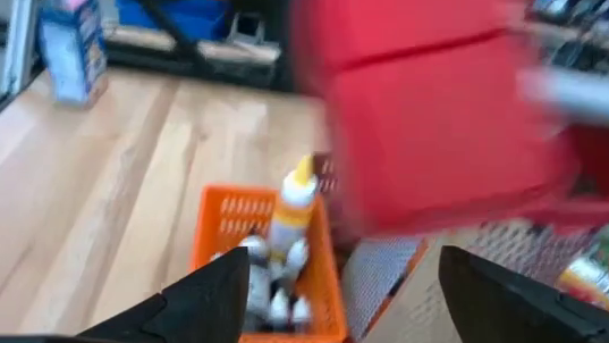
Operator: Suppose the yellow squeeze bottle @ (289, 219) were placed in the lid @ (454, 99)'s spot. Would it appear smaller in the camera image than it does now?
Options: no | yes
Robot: no
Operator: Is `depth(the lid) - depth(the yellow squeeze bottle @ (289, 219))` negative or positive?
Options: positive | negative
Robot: negative
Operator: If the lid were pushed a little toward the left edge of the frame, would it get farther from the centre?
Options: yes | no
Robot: no
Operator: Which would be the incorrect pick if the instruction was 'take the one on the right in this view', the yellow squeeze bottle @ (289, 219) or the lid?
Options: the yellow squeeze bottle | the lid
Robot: the yellow squeeze bottle
